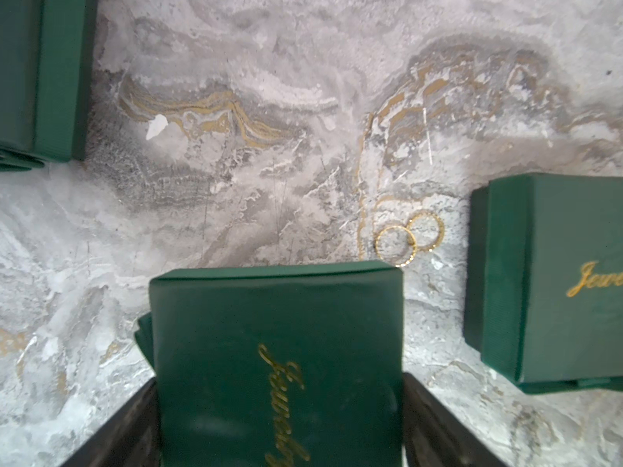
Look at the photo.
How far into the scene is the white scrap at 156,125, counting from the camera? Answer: ~115 mm.
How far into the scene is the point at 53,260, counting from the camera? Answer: ~108 mm.
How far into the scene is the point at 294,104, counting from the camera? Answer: ~128 mm.
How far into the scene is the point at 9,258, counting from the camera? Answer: ~104 mm.
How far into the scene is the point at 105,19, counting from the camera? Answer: ~108 mm.
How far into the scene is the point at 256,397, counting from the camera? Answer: ~78 mm.
